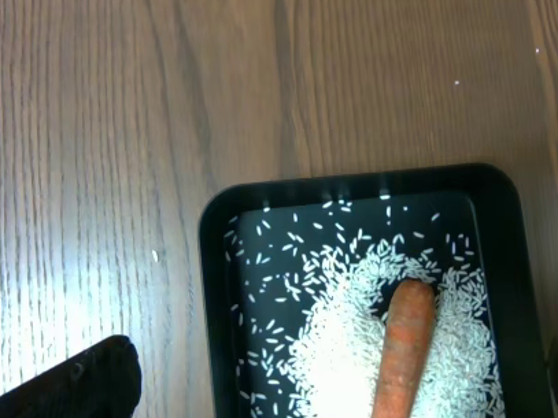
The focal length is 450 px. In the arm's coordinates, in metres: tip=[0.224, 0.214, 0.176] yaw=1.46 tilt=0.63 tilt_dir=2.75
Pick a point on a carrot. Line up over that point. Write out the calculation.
Carrot: at (413, 302)
Where the gripper would land: (279, 297)
Offset right in the picture ≈ 0.077 m
Offset up in the picture ≈ -0.002 m
Picture right, in the arm's axes = (cos(yaw), sin(yaw)) = (cos(1.46), sin(1.46)) = (0.111, 0.994)
Picture up, in the arm's axes = (-sin(yaw), cos(yaw)) = (-0.994, 0.111)
Move = offset right × picture right + offset up × picture up = 0.077 × (0.111, 0.994) + (-0.002) × (-0.994, 0.111) = (0.011, 0.076) m
Goal = tip + move = (0.224, 0.214) + (0.011, 0.076) = (0.235, 0.290) m
Distance to move = √(0.011² + 0.076²) = 0.077 m
Lined up before moving (within 0.02 m)? 0.077 ≥ 0.02, so no
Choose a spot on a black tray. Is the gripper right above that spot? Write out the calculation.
Black tray: at (468, 192)
Where the gripper would land: (279, 297)
Offset right in the picture ≈ 0.123 m
Offset up in the picture ≈ 0.069 m
Picture right, in the arm's axes = (cos(yaw), sin(yaw)) = (cos(1.46), sin(1.46)) = (0.111, 0.994)
Picture up, in the arm's axes = (-sin(yaw), cos(yaw)) = (-0.994, 0.111)
Move = offset right × picture right + offset up × picture up = 0.123 × (0.111, 0.994) + 0.069 × (-0.994, 0.111) = (-0.055, 0.130) m
Goal = tip + move = (0.224, 0.214) + (-0.055, 0.130) = (0.169, 0.344) m
Distance to move = √((-0.055)² + 0.130²) = 0.141 m
Lined up (within 0.02 m)? 0.141 ≥ 0.02, so no
